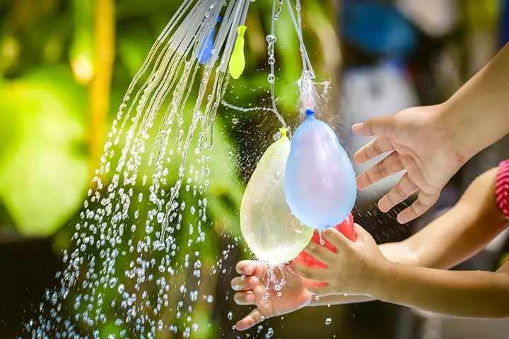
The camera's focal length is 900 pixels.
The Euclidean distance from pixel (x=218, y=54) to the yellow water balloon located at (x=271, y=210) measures 0.13 meters.
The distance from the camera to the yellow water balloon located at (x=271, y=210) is 0.63 meters.
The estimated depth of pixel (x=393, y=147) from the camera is 0.66 meters.
